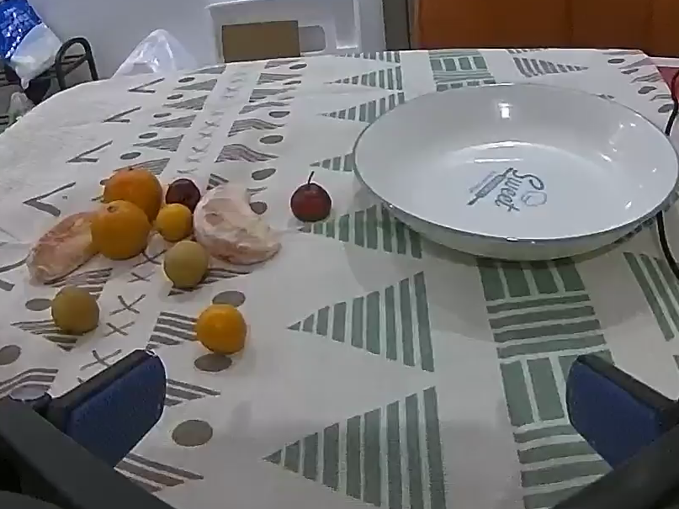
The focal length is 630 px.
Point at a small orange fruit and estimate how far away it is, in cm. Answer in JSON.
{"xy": [221, 327], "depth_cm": 30.0}
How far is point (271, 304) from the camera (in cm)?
33.4
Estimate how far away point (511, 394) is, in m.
0.266
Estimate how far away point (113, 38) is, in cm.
193.9
